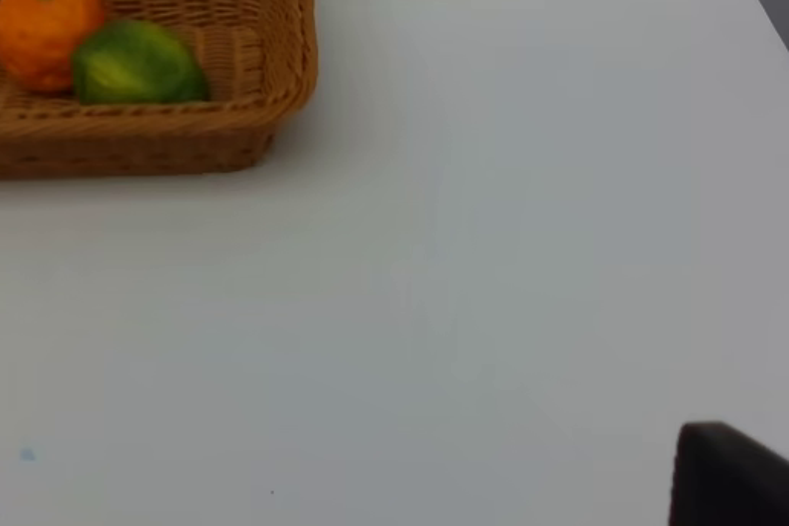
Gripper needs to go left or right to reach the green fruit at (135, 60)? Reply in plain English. To bring the tool in line with the green fruit at (135, 60), nudge it left.
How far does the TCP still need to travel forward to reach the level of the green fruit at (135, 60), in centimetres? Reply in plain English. The axial distance from the jaws to the green fruit at (135, 60) is 40.8 centimetres.
